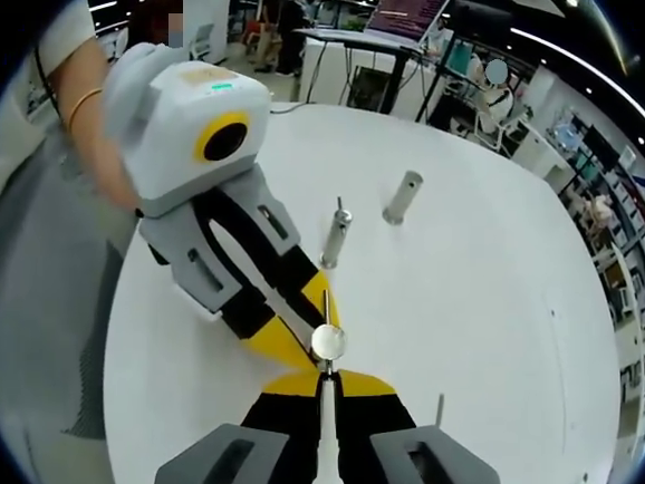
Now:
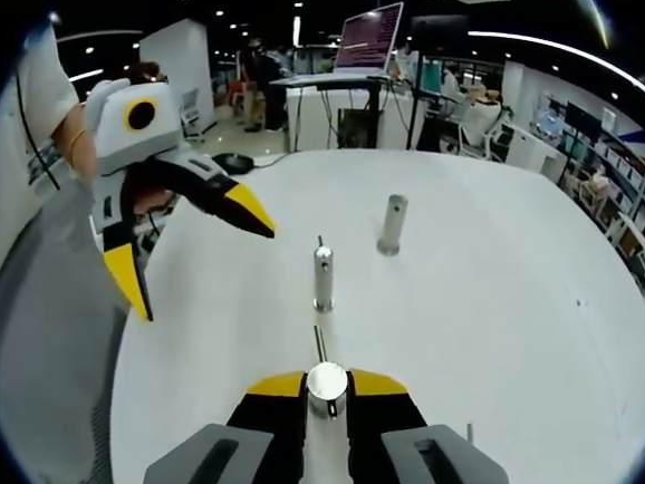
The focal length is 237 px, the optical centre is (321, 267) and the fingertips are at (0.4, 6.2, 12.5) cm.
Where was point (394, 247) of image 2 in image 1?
[398, 217]
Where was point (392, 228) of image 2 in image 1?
[401, 200]
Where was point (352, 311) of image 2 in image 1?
[352, 272]
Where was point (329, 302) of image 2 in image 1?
[335, 260]
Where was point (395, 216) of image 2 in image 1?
[408, 190]
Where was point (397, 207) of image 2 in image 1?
[412, 184]
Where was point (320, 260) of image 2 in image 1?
[339, 221]
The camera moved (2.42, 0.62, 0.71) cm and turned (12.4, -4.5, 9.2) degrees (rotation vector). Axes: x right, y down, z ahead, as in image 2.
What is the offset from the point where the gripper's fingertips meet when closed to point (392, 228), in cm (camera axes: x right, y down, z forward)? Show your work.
Same point in image 1: (401, 200)
Lens distortion: too large to triangulate
Depth ≈ 22.9 cm
Right of the camera ≈ 7.1 cm
Down from the camera ≈ -4.0 cm
Offset = (right, down, depth) - fingertips = (7.1, -4.0, 22.9) - (0.4, 6.2, 12.5) = (6.7, -10.2, 10.4) cm
Would the fingertips close on that exact spot? no
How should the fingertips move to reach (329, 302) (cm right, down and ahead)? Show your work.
Same point in image 1: (335, 260)
Lens distortion: small
With the camera's turn undone = (335, 260) rotated by (-12.4, 4.5, -9.2) degrees = (357, 308)
Disparity in x = 357 - 329 = 28 px
Pixels from centre = 357 - 321 = 36 px
Depth = (focal length * move right - pixels from centre * move ahead) / disparity = (237 * 2.42 - 36 * 0.71) / 28 = (573.54 - 25.56) / 28 = 547.98 / 28 = 19.6 cm
Right of the camera = (x - centre x) * depth / focal length = (329 - 321) * 19.6 / 237 = 0.7 cm
Down from the camera = (y - centre y) * depth / focal length = (302 - 267) * 19.6 / 237 = 2.9 cm
Offset = (right, down, depth) - fingertips = (0.7, 2.9, 19.6) - (0.4, 6.2, 12.5) = (0.3, -3.3, 7.1) cm
Would the fingertips close on that exact spot? no
